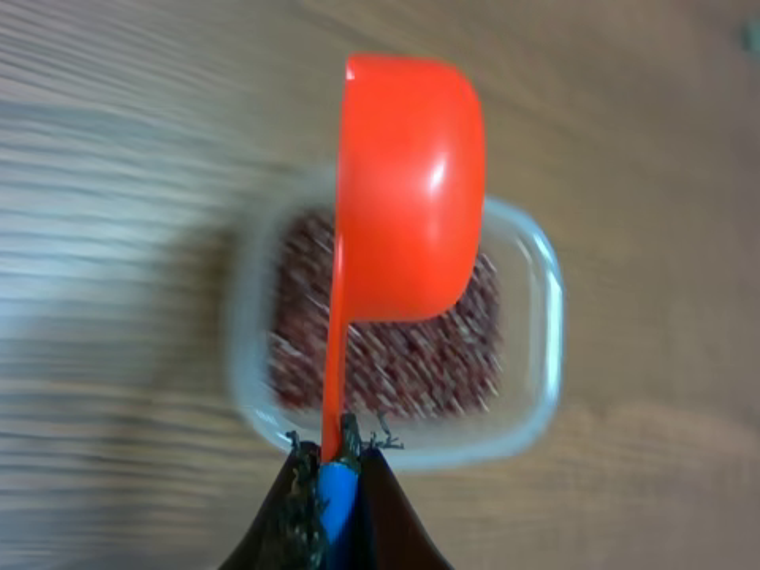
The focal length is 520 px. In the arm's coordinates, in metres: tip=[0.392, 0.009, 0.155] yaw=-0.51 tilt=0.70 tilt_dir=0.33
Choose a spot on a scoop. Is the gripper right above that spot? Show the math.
Scoop: at (412, 127)
Spot straight below the gripper: (179, 380)
Offset right in the picture ≈ 0.014 m
Offset up in the picture ≈ 0.067 m
Picture right, in the arm's axes = (cos(yaw), sin(yaw)) = (cos(-0.51), sin(-0.51)) = (0.873, -0.488)
Picture up, in the arm's axes = (-sin(yaw), cos(yaw)) = (0.488, 0.873)
Move = offset right · picture right + offset up · picture up = 0.014 · (0.873, -0.488) + 0.067 · (0.488, 0.873) = (0.045, 0.052) m
New position = tip + move = (0.392, 0.009) + (0.045, 0.052) = (0.437, 0.061) m
Distance to move = √(0.045² + 0.052²) = 0.069 m
Lined up (within 0.02 m)? 0.069 ≥ 0.02, so no
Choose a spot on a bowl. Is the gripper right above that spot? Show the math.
Bowl: at (458, 440)
Spot straight below the gripper: (179, 380)
Offset right in the picture ≈ 0.106 m
Offset up in the picture ≈ -0.026 m
Picture right, in the arm's axes = (cos(yaw), sin(yaw)) = (cos(-0.51), sin(-0.51)) = (0.873, -0.488)
Picture up, in the arm's axes = (-sin(yaw), cos(yaw)) = (0.488, 0.873)
Move = offset right · picture right + offset up · picture up = 0.106 · (0.873, -0.488) + (-0.026) · (0.488, 0.873) = (0.080, -0.074) m
New position = tip + move = (0.392, 0.009) + (0.080, -0.074) = (0.472, -0.065) m
Distance to move = √(0.080² + (-0.074)²) = 0.109 m
Lined up (within 0.02 m)? 0.109 ≥ 0.02, so no
